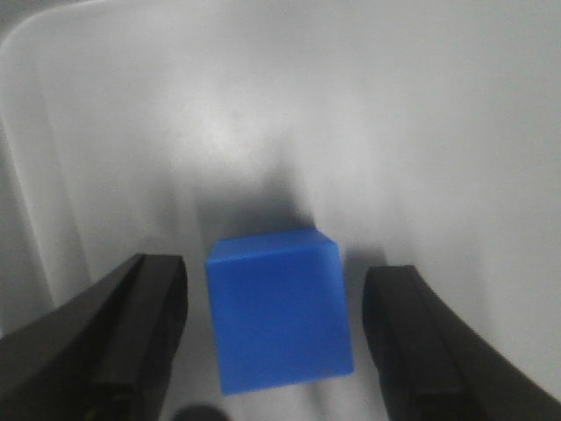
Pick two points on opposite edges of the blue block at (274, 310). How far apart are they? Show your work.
Real size ≈ 3.6 cm
Edge pixels: (213, 319), (344, 301)
Apparent size = √((344 − 213)² + (319 − 301)²) = 132 px
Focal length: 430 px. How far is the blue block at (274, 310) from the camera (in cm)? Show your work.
Distance from the camera = focal length × real size / apparent size = 430 × 3.6 / 132 = 11.7 cm
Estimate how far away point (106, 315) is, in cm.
8.7
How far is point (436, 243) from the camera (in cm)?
16.2
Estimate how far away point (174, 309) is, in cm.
10.9
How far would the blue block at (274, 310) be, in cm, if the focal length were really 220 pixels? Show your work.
Distance from the camera = focal length × real size / apparent size = 220 × 3.6 / 132 = 6.0 cm
